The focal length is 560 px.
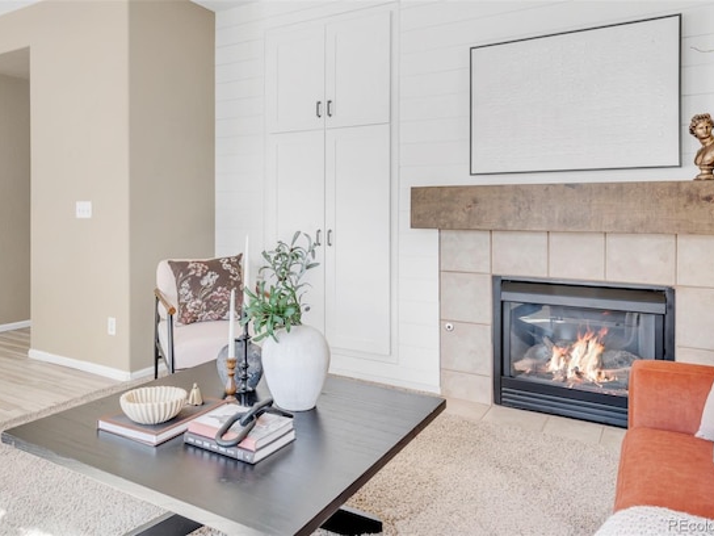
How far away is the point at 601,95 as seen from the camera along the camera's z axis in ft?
9.57

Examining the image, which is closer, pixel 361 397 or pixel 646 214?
pixel 361 397

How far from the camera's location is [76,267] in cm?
387

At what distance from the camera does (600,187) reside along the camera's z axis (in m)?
2.83

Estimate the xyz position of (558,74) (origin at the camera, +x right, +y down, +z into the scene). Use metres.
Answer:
(1.05, -1.01, 3.01)

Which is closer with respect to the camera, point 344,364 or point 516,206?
point 516,206

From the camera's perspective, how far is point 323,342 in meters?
1.79

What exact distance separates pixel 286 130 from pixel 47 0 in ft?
6.42

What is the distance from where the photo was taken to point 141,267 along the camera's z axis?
3.70 meters

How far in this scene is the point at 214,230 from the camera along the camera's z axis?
4311 millimetres

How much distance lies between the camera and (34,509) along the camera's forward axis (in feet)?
6.53

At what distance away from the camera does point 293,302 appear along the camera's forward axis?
1.78 metres

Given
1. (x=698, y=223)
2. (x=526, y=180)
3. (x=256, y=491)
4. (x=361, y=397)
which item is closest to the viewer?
(x=256, y=491)

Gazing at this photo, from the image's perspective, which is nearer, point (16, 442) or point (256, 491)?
point (256, 491)

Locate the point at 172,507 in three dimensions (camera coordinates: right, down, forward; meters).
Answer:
(-0.40, 0.52, 1.20)

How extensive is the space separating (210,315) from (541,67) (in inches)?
91.0

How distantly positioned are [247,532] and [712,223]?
247 centimetres

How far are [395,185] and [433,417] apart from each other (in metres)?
2.00

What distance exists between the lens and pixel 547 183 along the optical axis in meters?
3.06

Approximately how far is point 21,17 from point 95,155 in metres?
1.38

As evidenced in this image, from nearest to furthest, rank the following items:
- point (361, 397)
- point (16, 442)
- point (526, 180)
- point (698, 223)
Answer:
point (16, 442), point (361, 397), point (698, 223), point (526, 180)

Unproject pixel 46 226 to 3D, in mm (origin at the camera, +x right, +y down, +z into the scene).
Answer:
(-2258, -301, 4012)

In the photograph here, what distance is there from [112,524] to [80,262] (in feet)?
7.91
